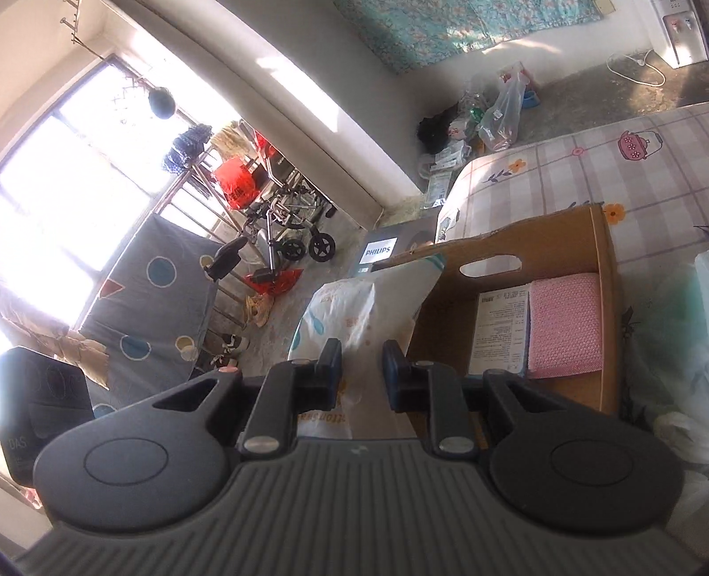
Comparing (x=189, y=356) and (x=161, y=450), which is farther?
(x=189, y=356)

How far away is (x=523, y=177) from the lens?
1.807ft

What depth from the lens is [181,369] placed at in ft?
6.880

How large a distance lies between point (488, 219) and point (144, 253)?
7.707 feet

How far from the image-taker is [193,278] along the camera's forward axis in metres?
2.281

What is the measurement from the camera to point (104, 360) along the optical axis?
4.411 feet

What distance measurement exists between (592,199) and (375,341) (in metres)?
0.474

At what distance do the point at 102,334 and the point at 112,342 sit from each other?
0.093 m

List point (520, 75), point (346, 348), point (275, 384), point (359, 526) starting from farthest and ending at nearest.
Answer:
1. point (520, 75)
2. point (346, 348)
3. point (275, 384)
4. point (359, 526)

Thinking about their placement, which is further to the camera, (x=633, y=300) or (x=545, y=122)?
(x=545, y=122)

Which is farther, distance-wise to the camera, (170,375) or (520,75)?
(170,375)

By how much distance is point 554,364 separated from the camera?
1.002ft

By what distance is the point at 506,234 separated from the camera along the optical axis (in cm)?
35.4

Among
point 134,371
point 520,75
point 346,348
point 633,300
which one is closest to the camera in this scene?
point 346,348

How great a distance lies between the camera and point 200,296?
2.283m

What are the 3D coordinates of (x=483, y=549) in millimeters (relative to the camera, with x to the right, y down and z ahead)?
(17, 38, 32)

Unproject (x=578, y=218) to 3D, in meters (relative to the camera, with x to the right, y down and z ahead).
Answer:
(0.230, -0.062, 0.291)

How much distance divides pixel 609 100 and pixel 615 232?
128.5cm

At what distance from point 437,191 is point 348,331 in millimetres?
1493

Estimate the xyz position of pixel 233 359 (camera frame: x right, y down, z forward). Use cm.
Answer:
(-92.0, 59.7, 224.3)

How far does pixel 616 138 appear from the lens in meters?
0.420

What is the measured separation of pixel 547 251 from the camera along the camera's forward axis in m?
0.341

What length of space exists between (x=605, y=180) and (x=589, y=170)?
41 mm
